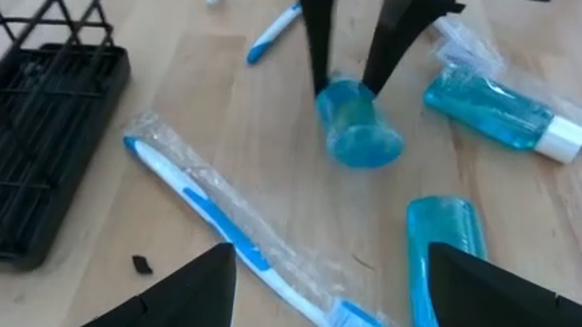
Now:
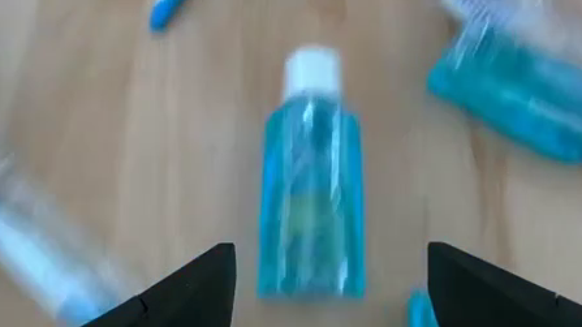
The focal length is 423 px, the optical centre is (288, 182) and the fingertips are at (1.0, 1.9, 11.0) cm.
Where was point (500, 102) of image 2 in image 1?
[470, 109]
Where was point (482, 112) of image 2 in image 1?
[460, 119]
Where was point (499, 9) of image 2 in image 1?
[472, 62]
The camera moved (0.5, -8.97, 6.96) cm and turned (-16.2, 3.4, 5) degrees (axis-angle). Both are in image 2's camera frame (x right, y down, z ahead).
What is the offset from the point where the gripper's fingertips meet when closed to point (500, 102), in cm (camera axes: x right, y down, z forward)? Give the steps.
In image 1: (470, 109)
Lens distortion: small
Without the rotation = (470, 109) rotated by (16.2, -3.4, -5) degrees = (444, -37)
Parallax in y = -37 − 102 = -139 px
Pixels from centre = -37 − 182 = -219 px
Depth = (focal length × move down − pixels from centre × move ahead) / parallax = (423 × (-8.97) − (-219) × 6.96) / (-139) = (-3794.31 − (-1524.24)) / (-139) = -2270.07 / (-139) = 16.3 cm
Right of the camera = (x − centre x) × depth / focal length = (500 − 288) × 16.3 / 423 = 8.2 cm
Down from the camera = (y − centre y) × depth / focal length = (102 − 182) × 16.3 / 423 = -3.1 cm
Offset = (right, down, depth) − fingertips = (8.2, -3.1, 16.3) − (1.0, 1.9, 11.0) = (7.2, -5.0, 5.3) cm
If I closed now, would that point be between the fingertips? no
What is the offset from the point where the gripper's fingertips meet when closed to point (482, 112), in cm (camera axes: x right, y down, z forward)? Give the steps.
In image 1: (460, 119)
Lens distortion: small
Without the rotation = (460, 119) rotated by (16.2, -3.4, -5) degrees = (434, -25)
Parallax in y = -25 − 112 = -137 px
Pixels from centre = -25 − 182 = -207 px
Depth = (focal length × move down − pixels from centre × move ahead) / parallax = (423 × (-8.97) − (-207) × 6.96) / (-137) = (-3794.31 − (-1440.72)) / (-137) = -2353.59 / (-137) = 17.2 cm
Right of the camera = (x − centre x) × depth / focal length = (482 − 288) × 17.2 / 423 = 7.9 cm
Down from the camera = (y − centre y) × depth / focal length = (112 − 182) × 17.2 / 423 = -2.8 cm
Offset = (right, down, depth) − fingertips = (7.9, -2.8, 17.2) − (1.0, 1.9, 11.0) = (6.9, -4.7, 6.2) cm
If I closed now, would that point be between the fingertips? no
